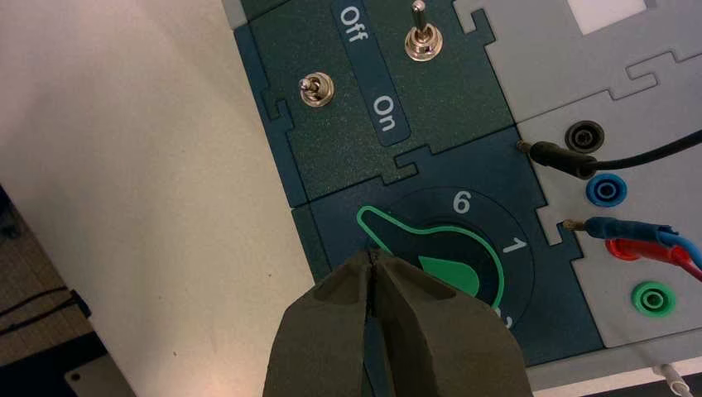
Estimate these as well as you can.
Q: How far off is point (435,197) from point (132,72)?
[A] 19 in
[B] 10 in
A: B
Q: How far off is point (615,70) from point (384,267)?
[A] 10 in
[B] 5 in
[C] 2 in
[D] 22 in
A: B
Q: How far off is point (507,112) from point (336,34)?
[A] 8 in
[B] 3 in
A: B
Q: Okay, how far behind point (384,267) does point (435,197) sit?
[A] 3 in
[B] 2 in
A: B
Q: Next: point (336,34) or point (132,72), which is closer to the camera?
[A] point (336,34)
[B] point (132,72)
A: A
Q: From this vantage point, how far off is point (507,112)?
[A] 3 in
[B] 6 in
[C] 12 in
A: B
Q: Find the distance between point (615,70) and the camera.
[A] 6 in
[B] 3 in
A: A
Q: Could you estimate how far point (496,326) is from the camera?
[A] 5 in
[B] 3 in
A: B
